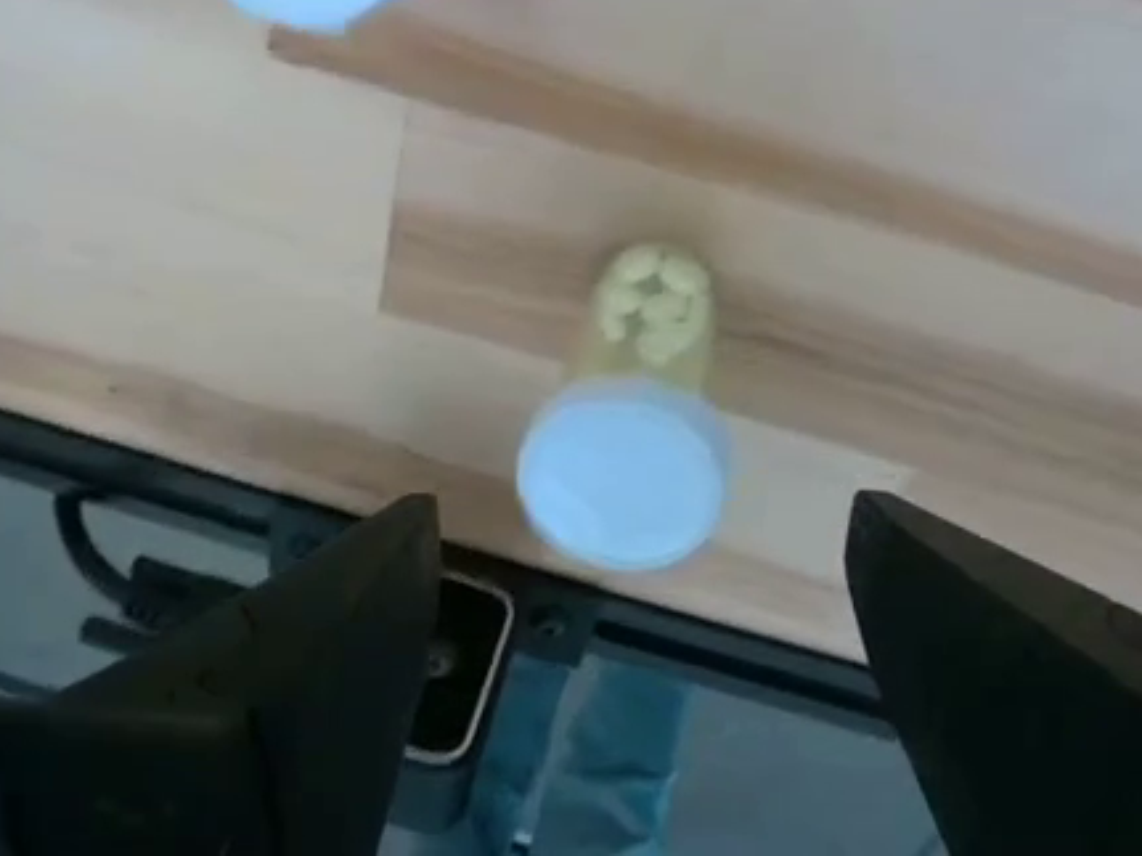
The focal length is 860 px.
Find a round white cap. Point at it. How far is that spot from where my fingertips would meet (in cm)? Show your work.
Where the fingertips would meet: at (647, 529), depth ≈ 10.9 cm
Round white cap: at (623, 449), depth ≈ 10.2 cm
Forward = object depth - fingertip depth = 10.2 - 10.9 = -0.7 cm
Right of the fingertips ≈ -0.3 cm
Down from the fingertips ≈ -1.1 cm
Total distance = √(forward² + right² + down²) = √((-0.7)² + (-0.3)² + (-1.1)²) = 1.3 cm
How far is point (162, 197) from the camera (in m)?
0.16
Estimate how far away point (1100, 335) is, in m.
0.14
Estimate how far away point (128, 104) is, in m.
0.15
